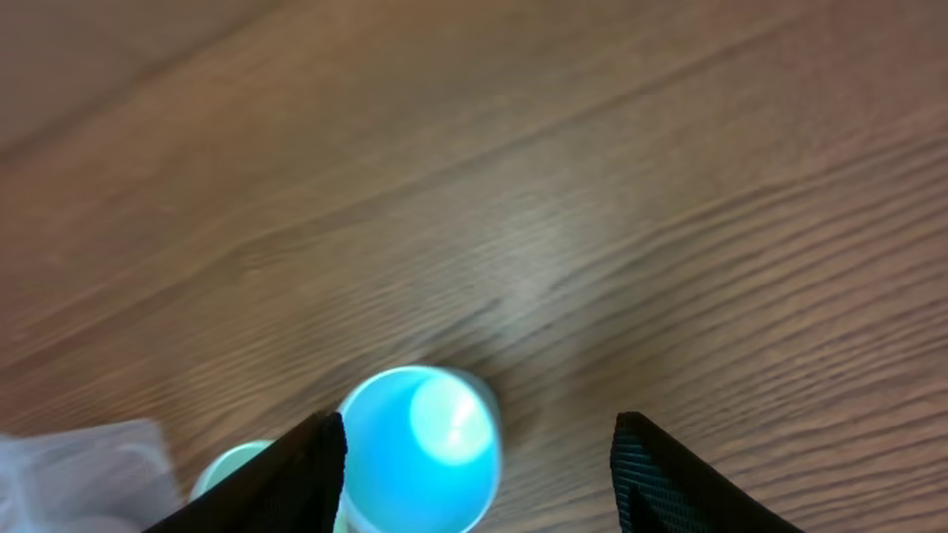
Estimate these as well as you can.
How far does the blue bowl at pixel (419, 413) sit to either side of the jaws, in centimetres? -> 2.7 centimetres to the left, more or less.
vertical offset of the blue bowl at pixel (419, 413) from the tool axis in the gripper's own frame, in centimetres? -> It's 10.9 centimetres down in the gripper's frame.
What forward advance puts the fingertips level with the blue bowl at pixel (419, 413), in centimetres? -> 12.9 centimetres in the pointing direction.
